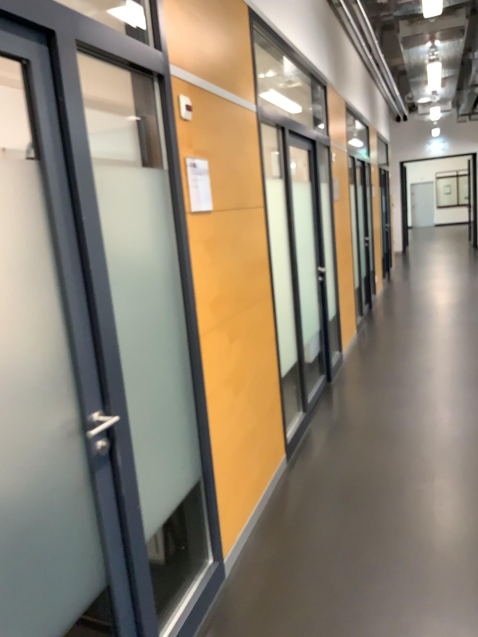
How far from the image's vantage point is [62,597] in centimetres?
142

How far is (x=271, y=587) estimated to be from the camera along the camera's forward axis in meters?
2.26

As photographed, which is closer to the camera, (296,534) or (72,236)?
(72,236)

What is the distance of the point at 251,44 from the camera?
3.05 metres

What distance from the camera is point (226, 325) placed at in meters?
2.48

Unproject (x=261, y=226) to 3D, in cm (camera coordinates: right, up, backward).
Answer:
(13, 46, -294)

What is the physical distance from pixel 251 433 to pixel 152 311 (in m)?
1.14

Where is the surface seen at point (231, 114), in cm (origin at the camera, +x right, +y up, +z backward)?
(-3, 96, -261)

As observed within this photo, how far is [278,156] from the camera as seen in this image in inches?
137

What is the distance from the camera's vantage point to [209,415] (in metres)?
2.27

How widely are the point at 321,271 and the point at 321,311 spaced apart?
13.3 inches

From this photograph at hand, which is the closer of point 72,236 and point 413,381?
point 72,236

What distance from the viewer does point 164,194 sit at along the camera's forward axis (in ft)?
6.54

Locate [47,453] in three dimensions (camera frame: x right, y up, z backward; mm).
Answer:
(-491, -364, -1385)

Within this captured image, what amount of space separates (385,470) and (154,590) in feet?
4.93

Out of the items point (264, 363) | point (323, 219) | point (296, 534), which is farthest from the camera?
point (323, 219)

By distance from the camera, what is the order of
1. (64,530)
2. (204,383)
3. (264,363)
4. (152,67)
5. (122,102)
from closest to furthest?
(64,530) → (152,67) → (204,383) → (122,102) → (264,363)

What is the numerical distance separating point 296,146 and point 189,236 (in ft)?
6.46

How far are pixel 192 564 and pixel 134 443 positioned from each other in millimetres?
928

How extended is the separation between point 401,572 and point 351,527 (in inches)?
14.7

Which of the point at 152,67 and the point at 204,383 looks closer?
the point at 152,67

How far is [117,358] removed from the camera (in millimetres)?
1616

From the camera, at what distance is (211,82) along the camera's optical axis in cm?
238
